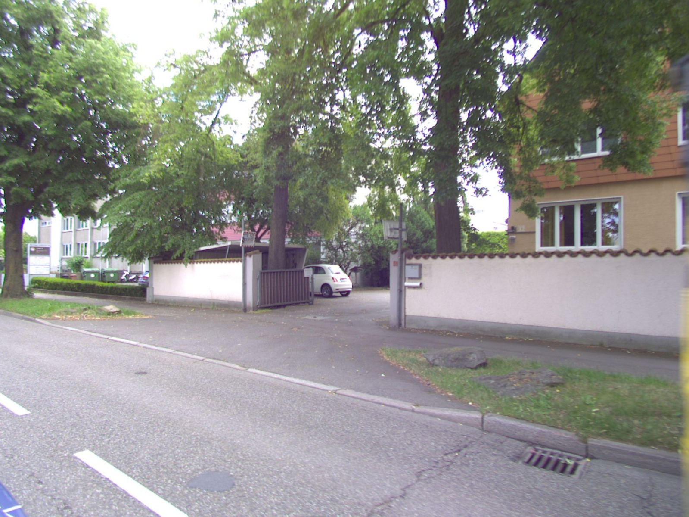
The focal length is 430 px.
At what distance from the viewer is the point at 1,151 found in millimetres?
16063

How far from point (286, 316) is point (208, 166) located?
25.6 feet

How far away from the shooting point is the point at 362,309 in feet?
48.9

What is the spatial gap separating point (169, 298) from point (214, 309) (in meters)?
3.28

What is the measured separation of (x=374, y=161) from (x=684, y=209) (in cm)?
1235

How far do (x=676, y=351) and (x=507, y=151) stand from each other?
14.1 ft

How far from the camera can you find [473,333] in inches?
379

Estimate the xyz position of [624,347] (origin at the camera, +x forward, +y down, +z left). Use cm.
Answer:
(798, 153, -496)

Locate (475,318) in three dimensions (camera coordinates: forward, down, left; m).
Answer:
(9.60, 1.27, -2.85)

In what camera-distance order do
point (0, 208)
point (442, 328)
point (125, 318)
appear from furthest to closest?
point (0, 208) → point (125, 318) → point (442, 328)

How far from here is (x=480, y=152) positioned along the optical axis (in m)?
8.65

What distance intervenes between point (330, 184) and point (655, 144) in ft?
24.9

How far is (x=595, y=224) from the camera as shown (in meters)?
19.8

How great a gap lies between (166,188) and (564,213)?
16338mm

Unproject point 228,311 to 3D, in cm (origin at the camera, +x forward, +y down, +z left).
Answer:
(1422, 173, 389)

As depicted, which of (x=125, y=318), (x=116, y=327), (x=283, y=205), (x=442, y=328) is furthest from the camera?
(x=283, y=205)

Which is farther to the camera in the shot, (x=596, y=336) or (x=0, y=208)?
(x=0, y=208)

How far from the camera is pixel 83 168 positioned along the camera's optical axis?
18.5 meters

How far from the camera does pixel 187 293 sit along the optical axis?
16318 millimetres

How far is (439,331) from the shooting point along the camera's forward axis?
9.94 m

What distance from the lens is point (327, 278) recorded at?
19710mm

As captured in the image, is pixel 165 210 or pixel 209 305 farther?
pixel 165 210

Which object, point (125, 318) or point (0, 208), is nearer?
point (125, 318)
